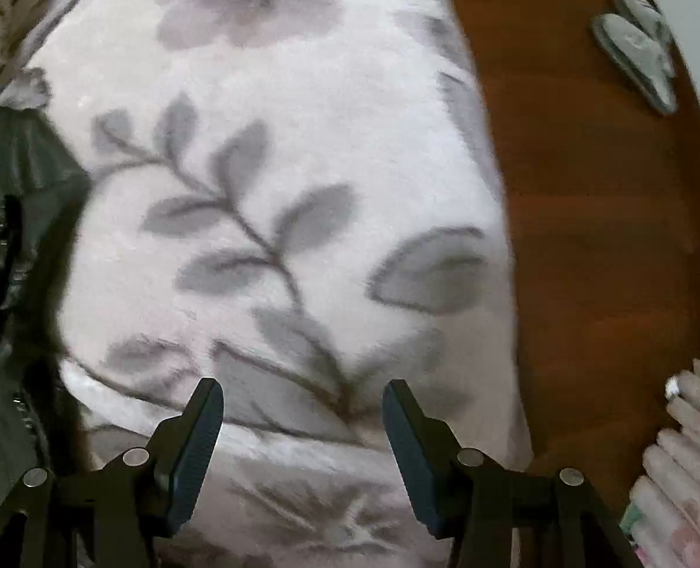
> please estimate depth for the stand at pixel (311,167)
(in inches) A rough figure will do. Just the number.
no stand in this image
